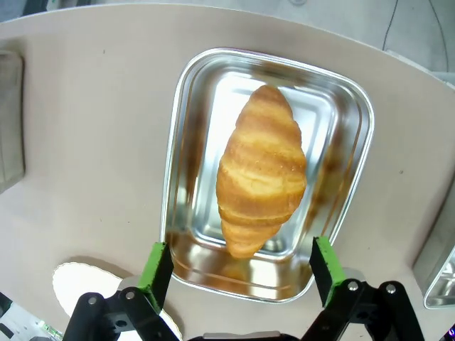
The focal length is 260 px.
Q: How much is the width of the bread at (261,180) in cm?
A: About 6 cm across.
